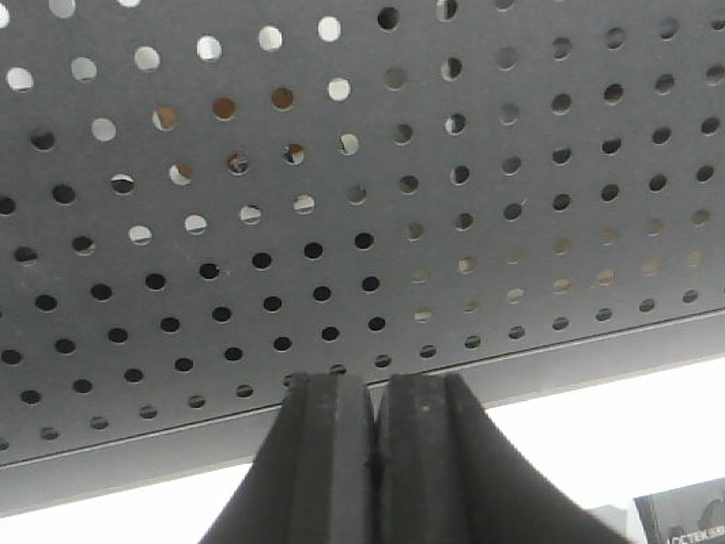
Let me know the depth of the spot at x=469, y=34. [cm]
18.4 centimetres.
How far away does the spot at x=510, y=531 sit from the point where this was shot? [cm]
7.0 centimetres.
how about the spot at x=588, y=170, is it farther than 30 centimetres from the camera
No.
In terms of depth, which comes first from the camera: the spot at x=378, y=490 or the spot at x=120, y=226?
The spot at x=378, y=490.
What's the distance from my viewpoint to the spot at x=257, y=98? [cm]
18.4 centimetres.
